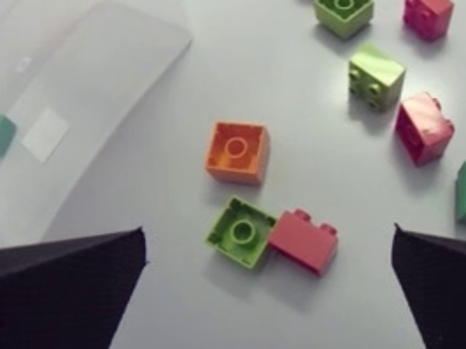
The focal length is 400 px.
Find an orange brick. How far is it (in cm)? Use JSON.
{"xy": [237, 151], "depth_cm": 24.2}
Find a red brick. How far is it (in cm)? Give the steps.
Position in the image: (302, 239)
Endpoints: (278, 223), (333, 256)
Apparent size = √((333 - 278)² + (256 - 223)²) = 64 px
True size ≈ 3.3 cm
Depth = focal length · true size / apparent size = 400 · 3.3 / 64 = 20.6 cm
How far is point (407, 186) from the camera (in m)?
0.228
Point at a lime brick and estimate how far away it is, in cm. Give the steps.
Position in the image: (242, 232)
Endpoints: (216, 221), (267, 246)
Apparent size = √((267 - 216)² + (246 - 221)²) = 57 px
True size ≈ 3.2 cm
Depth = focal length · true size / apparent size = 400 · 3.2 / 57 = 22.5 cm
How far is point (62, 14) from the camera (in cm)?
17.6
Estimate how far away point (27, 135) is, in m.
0.195
